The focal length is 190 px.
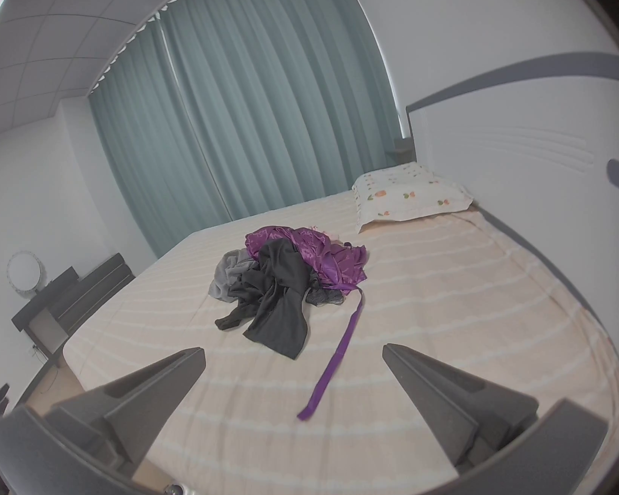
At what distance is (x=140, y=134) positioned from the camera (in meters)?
1.535

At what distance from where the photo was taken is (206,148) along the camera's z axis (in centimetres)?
158.5

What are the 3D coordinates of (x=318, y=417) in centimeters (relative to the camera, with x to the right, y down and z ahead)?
(1.9, 25.3, 23.3)

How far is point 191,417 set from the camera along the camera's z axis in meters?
0.249

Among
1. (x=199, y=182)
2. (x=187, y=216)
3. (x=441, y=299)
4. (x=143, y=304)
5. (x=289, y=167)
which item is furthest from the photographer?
(x=187, y=216)

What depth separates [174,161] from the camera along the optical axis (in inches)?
66.12

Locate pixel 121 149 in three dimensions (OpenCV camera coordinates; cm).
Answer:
(-234.2, -129.0, 163.7)

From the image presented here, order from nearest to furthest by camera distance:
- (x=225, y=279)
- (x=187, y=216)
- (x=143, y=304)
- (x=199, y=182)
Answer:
(x=225, y=279)
(x=143, y=304)
(x=199, y=182)
(x=187, y=216)

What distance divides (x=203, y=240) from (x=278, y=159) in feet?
2.998

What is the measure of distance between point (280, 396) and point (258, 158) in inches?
67.67

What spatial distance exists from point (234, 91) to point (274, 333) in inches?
72.59

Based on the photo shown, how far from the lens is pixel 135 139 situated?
1572 millimetres

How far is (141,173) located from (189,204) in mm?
829

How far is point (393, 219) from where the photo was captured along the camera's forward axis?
0.686 meters

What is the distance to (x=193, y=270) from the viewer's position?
86.5 centimetres

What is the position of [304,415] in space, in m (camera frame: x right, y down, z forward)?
(-0.001, 0.256, 0.239)

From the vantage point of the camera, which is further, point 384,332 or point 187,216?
point 187,216

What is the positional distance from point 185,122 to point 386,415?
90.93 inches

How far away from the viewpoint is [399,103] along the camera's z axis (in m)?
1.163

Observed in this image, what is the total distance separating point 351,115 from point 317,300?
149.2cm

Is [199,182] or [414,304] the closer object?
[414,304]

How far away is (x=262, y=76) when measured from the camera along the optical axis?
4.047 ft

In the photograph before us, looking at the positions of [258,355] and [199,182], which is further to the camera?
[199,182]
